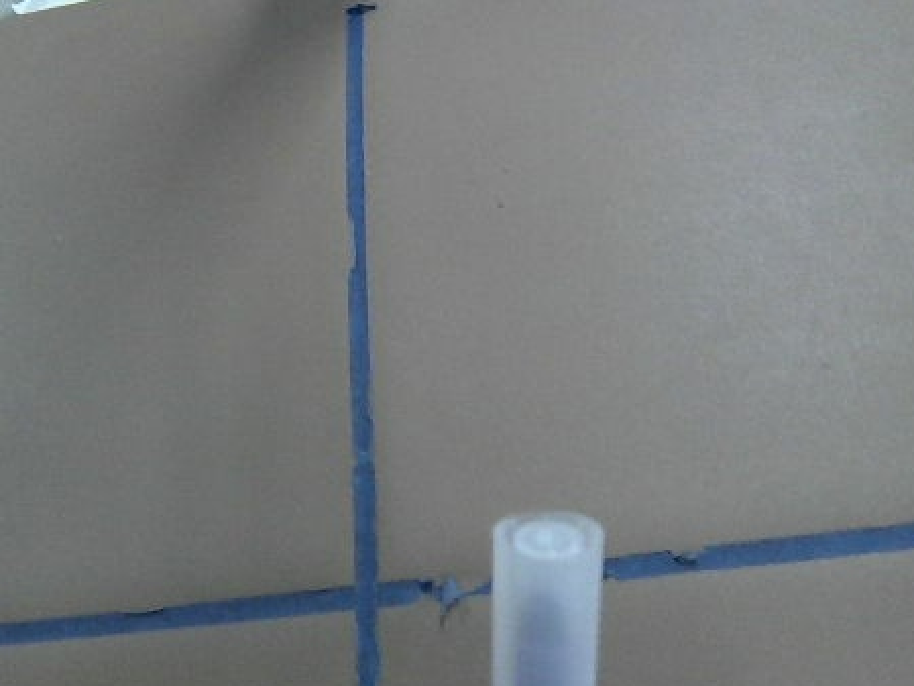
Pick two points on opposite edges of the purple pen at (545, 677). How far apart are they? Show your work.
Actual size ≈ 1.4 cm
Edges: (494, 677), (595, 678)
Apparent size = √((595 - 494)² + (678 - 677)²) = 101 px
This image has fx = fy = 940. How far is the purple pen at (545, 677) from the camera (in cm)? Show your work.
Distance = focal length · actual size / apparent size = 940 · 1.4 / 101 = 13.0 cm
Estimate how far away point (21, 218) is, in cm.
53.1
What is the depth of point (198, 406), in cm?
45.0
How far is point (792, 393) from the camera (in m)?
0.396
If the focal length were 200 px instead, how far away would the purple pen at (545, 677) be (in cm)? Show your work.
Distance = focal length · actual size / apparent size = 200 · 1.4 / 101 = 2.8 cm
